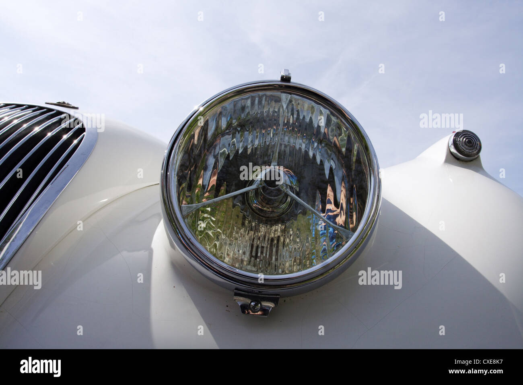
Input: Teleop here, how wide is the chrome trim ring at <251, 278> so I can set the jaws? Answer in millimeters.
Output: 202 millimeters.
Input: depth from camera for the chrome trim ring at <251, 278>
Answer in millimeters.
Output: 474 millimeters.
